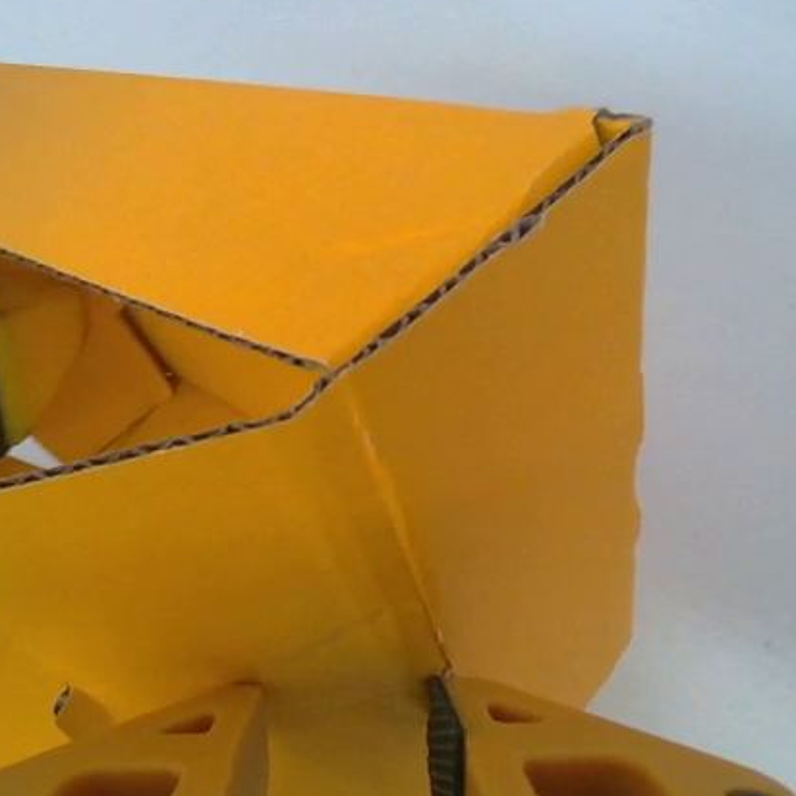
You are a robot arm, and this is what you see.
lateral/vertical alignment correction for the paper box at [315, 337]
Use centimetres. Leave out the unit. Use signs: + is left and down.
[0.5, -5.0]
